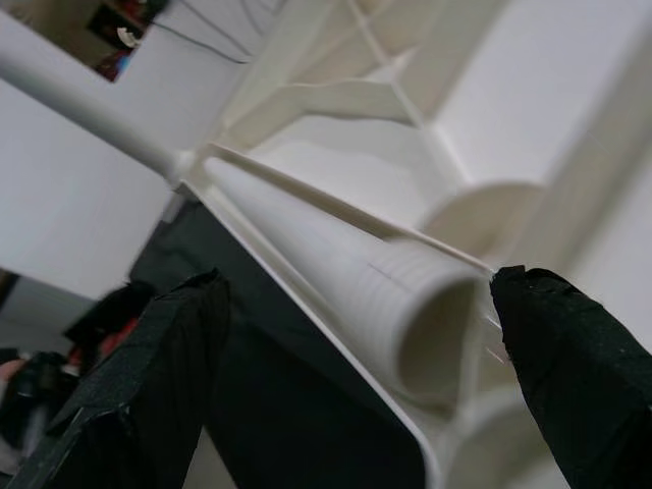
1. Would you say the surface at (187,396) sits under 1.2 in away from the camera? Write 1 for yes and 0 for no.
0
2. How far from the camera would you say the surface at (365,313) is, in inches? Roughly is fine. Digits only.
4
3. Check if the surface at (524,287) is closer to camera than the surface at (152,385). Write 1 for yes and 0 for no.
0
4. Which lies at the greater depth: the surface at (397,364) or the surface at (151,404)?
surface at (397,364)
